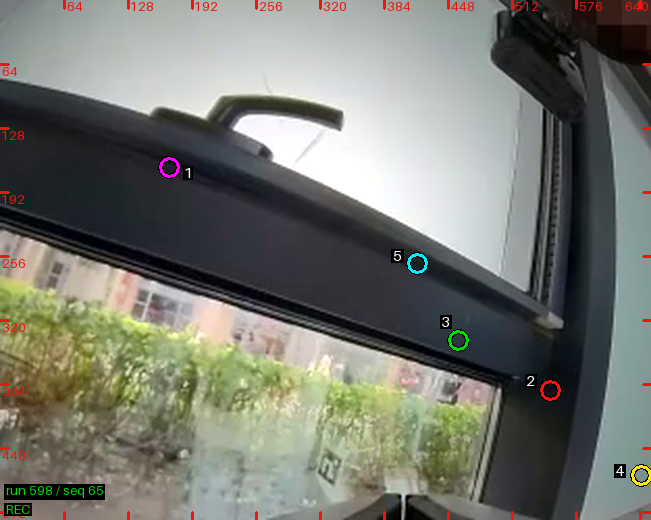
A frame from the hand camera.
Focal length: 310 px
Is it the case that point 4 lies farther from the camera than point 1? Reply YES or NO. YES
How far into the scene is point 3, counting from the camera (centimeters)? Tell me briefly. Approximately 28.3 centimeters.
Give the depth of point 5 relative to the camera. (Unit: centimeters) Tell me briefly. Looks like 28.2 centimeters.
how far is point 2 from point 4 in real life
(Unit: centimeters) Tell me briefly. Close to 60.8 centimeters.
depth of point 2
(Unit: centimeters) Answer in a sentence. It's 29.2 centimeters away.
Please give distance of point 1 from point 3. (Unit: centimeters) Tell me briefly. About 29.5 centimeters.
